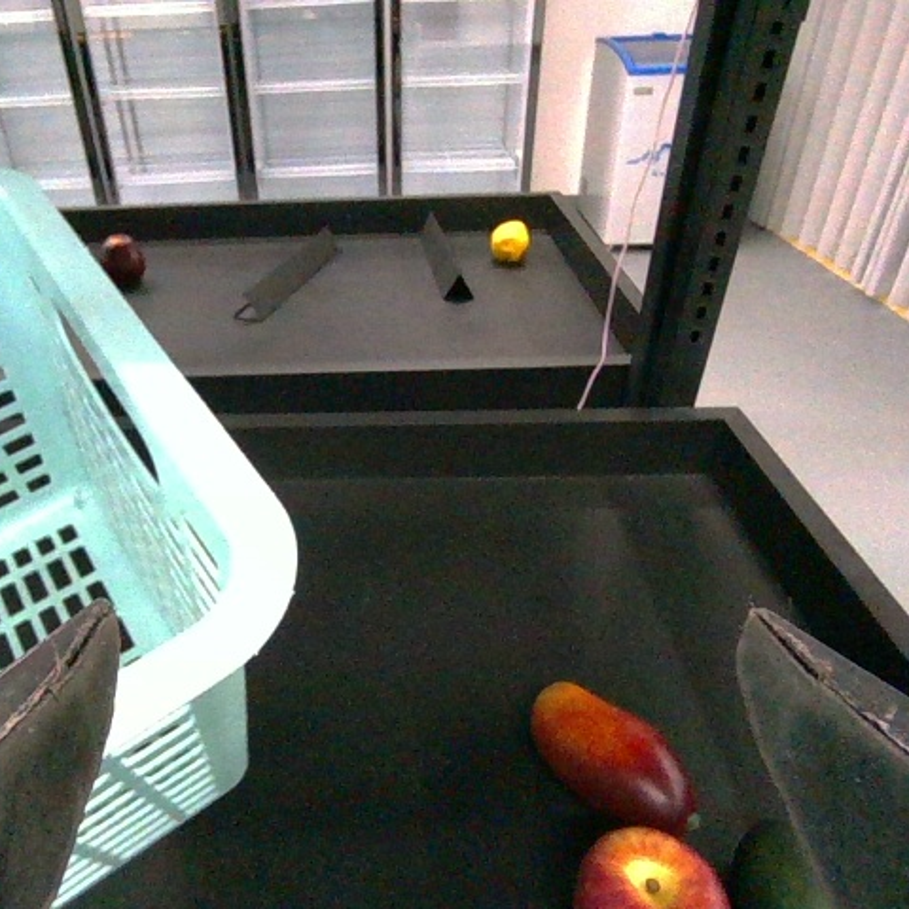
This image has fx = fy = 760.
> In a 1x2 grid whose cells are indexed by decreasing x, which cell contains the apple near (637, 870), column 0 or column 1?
Column 0
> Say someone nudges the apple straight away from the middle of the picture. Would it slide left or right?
Right
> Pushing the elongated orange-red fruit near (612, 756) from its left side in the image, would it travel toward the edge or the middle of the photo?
The edge
